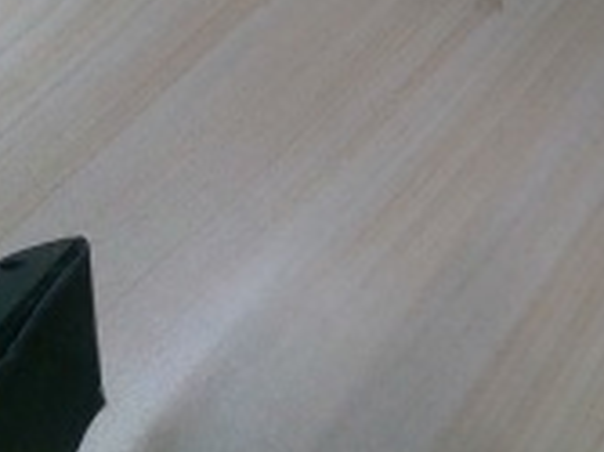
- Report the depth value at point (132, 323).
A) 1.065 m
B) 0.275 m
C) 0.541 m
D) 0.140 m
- D) 0.140 m
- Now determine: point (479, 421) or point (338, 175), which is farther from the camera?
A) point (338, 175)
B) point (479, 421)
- A) point (338, 175)
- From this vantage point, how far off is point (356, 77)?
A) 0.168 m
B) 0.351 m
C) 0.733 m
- A) 0.168 m
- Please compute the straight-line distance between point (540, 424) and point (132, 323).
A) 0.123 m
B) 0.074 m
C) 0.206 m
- B) 0.074 m
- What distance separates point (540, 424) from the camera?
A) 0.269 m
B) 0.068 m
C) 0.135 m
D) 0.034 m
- C) 0.135 m
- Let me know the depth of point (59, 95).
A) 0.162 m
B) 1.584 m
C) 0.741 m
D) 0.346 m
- A) 0.162 m
